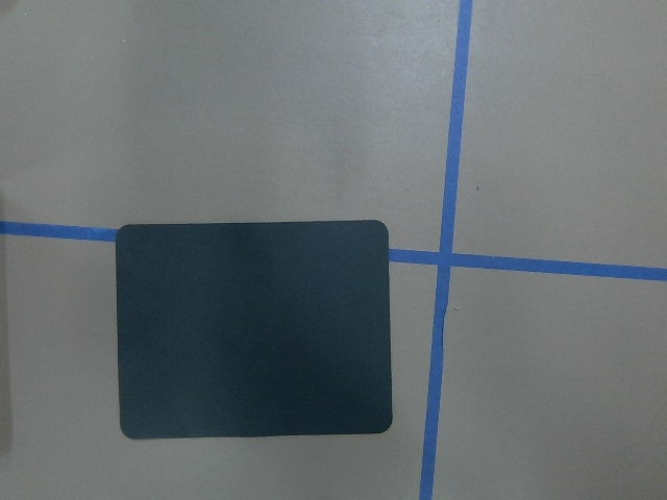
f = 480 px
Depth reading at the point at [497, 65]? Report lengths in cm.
~37.3 centimeters
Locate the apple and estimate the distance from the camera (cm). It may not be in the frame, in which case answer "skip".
skip
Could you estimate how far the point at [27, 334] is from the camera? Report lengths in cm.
~36.8 centimeters
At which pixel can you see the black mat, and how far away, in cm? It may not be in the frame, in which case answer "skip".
[252, 329], 37.0 centimeters
